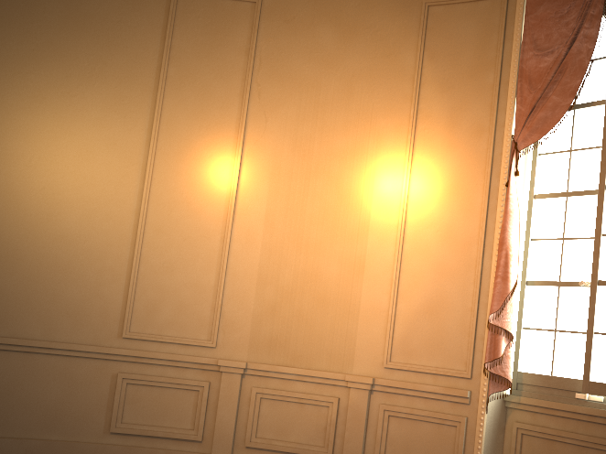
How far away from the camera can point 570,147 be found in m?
5.49

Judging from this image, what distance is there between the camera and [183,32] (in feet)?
21.8

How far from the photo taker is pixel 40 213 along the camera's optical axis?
248 inches

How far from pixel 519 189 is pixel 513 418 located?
5.31 feet

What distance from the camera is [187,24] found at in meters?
6.65

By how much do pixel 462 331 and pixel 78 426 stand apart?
2947mm

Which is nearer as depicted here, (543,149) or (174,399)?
(543,149)

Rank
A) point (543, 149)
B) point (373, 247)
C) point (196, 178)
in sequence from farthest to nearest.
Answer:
point (196, 178), point (373, 247), point (543, 149)

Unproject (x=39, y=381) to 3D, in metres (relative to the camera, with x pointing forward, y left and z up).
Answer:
(6.19, 1.93, -1.14)

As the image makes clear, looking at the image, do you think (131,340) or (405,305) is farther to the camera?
(131,340)

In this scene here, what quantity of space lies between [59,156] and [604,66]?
4045 millimetres

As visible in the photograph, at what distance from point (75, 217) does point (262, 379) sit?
1872 millimetres

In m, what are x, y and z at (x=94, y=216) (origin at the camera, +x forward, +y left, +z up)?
(6.39, 1.58, 0.08)

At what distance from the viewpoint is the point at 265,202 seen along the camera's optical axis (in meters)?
6.42

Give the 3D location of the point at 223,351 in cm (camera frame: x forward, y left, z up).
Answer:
(630, 60, -95)

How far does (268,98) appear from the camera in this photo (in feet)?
21.5

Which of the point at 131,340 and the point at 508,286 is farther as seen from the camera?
the point at 131,340

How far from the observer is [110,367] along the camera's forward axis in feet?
20.6

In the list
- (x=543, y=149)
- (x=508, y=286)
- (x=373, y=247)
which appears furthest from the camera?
(x=373, y=247)

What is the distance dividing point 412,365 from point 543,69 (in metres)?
2.28

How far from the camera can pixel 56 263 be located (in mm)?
6299

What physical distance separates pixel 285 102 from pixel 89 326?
228cm

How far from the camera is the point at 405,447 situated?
224 inches
